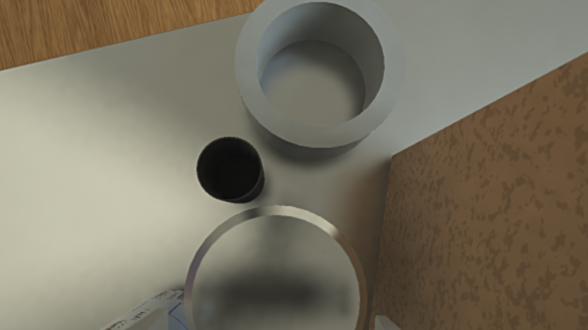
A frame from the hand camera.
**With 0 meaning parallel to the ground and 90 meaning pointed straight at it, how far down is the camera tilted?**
approximately 82 degrees

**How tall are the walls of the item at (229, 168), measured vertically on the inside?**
approximately 5.4 cm

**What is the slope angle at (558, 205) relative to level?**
approximately 90 degrees

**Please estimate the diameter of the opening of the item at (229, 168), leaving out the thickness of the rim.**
approximately 3.3 cm

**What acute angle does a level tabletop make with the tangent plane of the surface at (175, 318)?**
approximately 90 degrees

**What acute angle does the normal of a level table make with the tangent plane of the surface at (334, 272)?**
approximately 90 degrees

